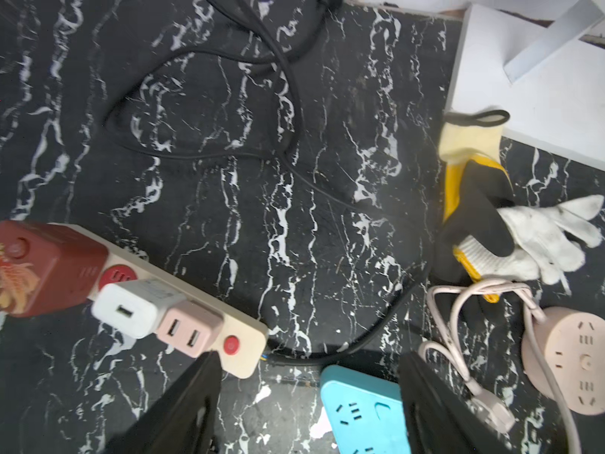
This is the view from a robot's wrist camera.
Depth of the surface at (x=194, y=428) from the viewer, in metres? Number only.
0.081
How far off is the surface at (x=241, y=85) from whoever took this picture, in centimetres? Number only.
31.2
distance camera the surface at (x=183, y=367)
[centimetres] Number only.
27.9
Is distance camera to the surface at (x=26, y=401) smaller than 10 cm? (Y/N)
N
